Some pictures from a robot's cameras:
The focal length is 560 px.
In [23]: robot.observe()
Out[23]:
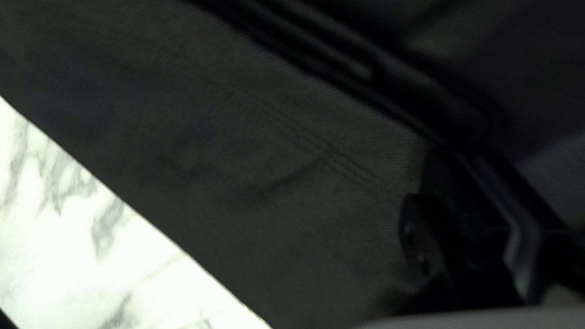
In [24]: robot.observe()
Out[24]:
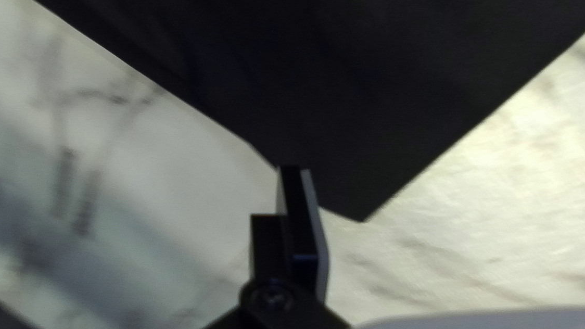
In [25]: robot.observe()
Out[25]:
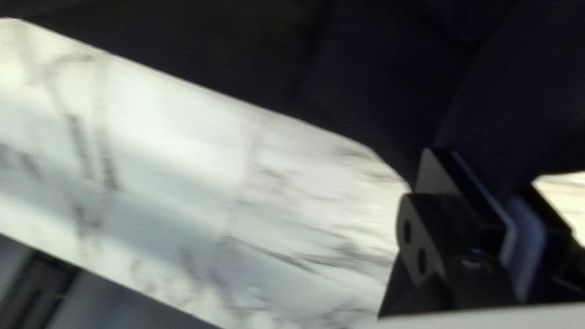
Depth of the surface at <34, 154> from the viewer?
Depth: 0.435 meters.
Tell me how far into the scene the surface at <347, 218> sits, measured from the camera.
I'd estimate 0.394 meters.
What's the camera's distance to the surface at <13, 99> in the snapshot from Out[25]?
About 0.395 meters from the camera.
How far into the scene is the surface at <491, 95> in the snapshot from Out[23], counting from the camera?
I'd estimate 0.167 meters.
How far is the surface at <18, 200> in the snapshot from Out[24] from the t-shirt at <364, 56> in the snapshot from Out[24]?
They're about 0.274 meters apart.
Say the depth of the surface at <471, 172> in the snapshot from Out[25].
0.148 meters from the camera.
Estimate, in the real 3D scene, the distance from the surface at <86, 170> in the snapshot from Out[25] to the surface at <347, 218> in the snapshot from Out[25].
I'd say 0.203 meters.
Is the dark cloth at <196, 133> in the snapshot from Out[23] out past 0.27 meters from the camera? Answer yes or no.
no
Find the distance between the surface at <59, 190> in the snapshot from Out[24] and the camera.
That's 0.380 meters.
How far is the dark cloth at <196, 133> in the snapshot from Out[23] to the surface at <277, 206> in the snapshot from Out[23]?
0.038 meters
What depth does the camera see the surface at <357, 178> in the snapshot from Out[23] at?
The surface at <357, 178> in the snapshot from Out[23] sits about 0.182 meters away.
